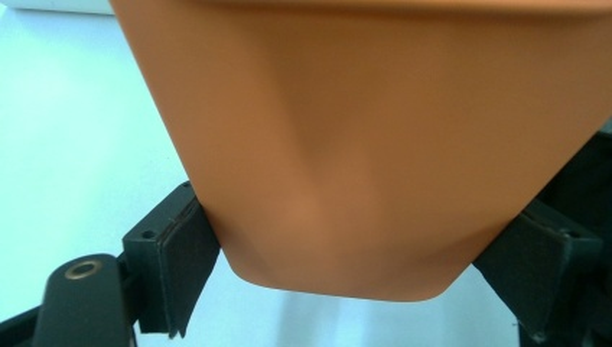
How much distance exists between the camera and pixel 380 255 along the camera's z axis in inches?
3.16

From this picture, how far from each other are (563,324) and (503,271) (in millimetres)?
14

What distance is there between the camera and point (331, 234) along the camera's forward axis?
0.248 ft

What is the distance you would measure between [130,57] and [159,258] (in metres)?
0.228

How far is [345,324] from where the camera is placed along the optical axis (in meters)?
0.154

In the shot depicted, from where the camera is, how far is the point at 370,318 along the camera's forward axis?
15.5cm

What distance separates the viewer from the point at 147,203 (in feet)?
0.612

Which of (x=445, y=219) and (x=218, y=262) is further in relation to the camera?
(x=218, y=262)

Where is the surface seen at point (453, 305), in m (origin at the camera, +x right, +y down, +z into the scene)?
(0.074, 0.066, 0.155)

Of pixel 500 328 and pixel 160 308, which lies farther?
pixel 500 328

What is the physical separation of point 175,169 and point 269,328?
10.8cm

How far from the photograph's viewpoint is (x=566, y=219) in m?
0.062

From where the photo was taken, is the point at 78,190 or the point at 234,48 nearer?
the point at 234,48

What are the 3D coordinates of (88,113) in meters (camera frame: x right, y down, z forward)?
(-0.150, -0.041, 0.216)

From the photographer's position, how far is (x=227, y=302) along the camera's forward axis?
16.2 centimetres

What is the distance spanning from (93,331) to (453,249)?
0.073m

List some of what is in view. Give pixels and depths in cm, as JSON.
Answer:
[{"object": "case", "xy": [376, 145], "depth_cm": 5.3}]

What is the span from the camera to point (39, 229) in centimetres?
18.5
